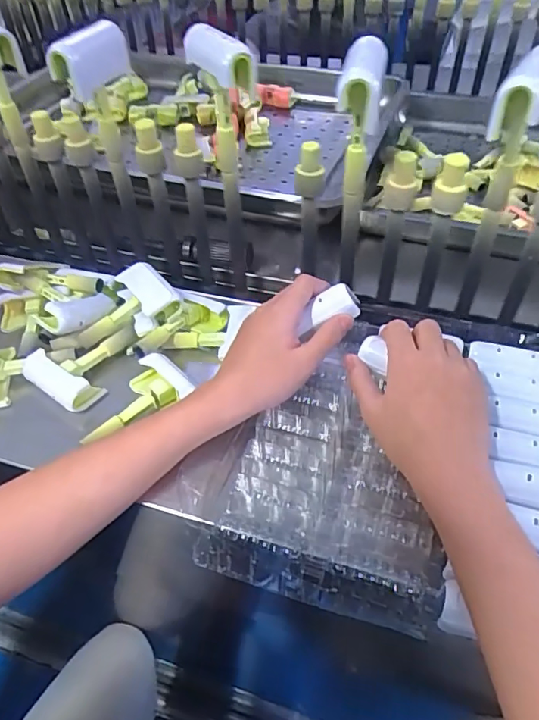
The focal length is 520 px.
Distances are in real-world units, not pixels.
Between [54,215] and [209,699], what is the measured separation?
915 mm

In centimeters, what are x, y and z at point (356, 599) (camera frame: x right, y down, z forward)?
(5.8, 15.8, 34.2)

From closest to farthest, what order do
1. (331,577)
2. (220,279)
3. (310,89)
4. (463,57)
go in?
(331,577), (220,279), (310,89), (463,57)

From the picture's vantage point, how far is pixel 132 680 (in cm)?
63.1

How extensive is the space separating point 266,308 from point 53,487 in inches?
8.30

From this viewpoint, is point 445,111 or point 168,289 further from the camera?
point 445,111

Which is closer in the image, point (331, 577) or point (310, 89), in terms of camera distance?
point (331, 577)

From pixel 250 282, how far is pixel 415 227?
0.671 ft

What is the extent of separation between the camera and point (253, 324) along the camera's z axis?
420 millimetres

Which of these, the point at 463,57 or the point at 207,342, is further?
the point at 463,57

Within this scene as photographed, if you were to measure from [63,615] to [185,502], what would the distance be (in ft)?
2.689

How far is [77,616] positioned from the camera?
1.028m

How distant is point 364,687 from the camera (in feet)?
3.265

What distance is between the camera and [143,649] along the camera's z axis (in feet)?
2.219

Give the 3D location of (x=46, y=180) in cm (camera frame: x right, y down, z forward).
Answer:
(-22.1, -17.8, 51.4)

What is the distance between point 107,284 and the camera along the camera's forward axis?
0.548 meters

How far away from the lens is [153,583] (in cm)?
53.9

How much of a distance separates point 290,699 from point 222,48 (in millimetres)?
1096

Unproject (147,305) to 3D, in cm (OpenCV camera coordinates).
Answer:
(-11.6, -5.3, 49.6)

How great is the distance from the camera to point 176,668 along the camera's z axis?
1007 millimetres

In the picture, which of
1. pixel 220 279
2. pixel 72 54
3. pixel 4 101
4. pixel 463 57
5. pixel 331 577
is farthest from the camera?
pixel 463 57

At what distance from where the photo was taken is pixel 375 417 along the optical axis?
38.4cm

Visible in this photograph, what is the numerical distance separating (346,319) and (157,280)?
193mm
